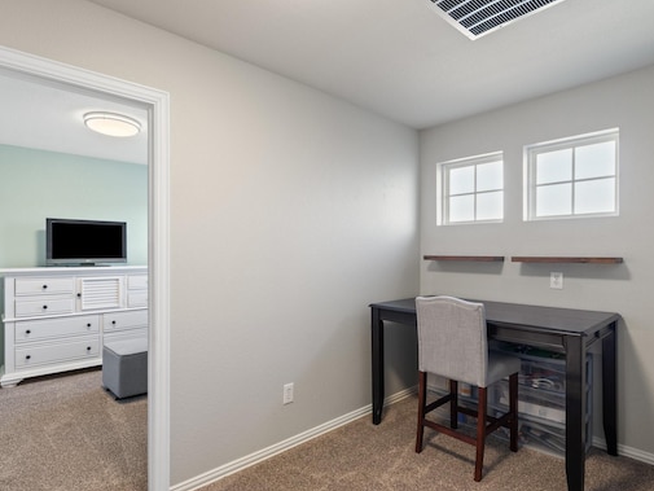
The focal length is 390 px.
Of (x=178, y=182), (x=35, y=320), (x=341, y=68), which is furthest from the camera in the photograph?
(x=35, y=320)

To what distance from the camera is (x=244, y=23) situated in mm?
1852

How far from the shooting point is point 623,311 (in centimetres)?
240

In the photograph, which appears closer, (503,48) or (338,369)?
(503,48)

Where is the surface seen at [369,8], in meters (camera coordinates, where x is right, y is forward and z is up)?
(0.18, 1.76, 1.05)

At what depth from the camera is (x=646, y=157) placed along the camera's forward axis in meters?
2.35

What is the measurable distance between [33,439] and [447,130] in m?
3.76

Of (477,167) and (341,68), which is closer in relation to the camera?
(341,68)

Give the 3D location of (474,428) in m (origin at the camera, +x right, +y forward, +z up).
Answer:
(1.01, 2.69, -1.26)

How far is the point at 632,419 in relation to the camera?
237 cm

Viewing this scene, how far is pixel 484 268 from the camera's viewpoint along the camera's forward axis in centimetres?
302

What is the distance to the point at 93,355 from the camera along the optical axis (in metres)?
3.99

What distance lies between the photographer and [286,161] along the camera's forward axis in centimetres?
242

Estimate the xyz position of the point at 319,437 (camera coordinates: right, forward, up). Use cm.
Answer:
(-6, 255, -127)

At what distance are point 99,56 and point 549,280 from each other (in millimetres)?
2904

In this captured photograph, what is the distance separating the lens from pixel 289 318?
2.43 meters

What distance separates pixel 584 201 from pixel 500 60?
114cm

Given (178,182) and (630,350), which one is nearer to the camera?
(178,182)

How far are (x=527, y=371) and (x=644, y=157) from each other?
1.46 metres

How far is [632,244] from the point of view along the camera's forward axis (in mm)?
2387

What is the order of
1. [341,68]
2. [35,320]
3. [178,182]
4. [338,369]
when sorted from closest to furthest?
[178,182], [341,68], [338,369], [35,320]

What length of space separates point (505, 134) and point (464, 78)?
0.71 m

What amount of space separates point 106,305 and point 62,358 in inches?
25.4
